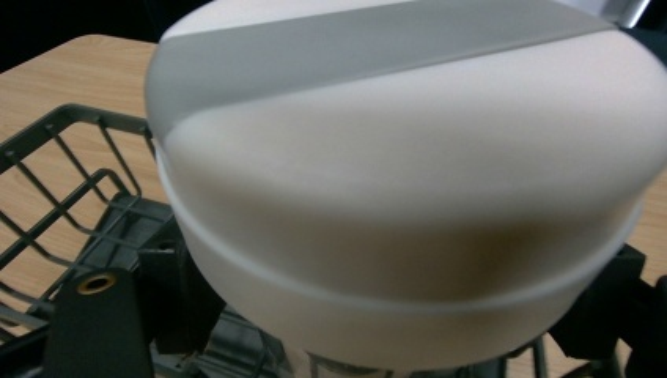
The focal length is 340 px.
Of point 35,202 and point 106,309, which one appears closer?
point 106,309

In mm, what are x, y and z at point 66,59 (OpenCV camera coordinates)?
(-337, -166, 431)

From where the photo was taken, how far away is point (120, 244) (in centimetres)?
19.1

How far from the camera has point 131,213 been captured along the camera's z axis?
19.8 cm

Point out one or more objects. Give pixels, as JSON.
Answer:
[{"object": "white container", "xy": [401, 181]}]

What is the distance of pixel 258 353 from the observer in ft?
0.548

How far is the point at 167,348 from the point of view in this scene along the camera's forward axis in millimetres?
75

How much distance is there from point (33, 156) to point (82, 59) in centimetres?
19.8

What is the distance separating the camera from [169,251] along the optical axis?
0.069 meters

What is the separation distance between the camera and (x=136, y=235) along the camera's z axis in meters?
0.196

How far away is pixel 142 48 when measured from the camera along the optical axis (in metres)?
0.452

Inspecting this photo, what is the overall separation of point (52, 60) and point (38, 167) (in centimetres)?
22.7

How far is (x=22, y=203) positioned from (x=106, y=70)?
21.9 cm

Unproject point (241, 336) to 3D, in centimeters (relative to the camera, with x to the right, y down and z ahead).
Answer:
(-4.6, 7.4, 17.2)

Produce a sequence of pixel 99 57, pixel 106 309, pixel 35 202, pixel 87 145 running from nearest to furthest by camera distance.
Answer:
1. pixel 106 309
2. pixel 35 202
3. pixel 87 145
4. pixel 99 57

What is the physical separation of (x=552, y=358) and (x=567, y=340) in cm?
13.9

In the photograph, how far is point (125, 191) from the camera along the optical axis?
0.209 meters

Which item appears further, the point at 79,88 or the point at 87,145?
the point at 79,88
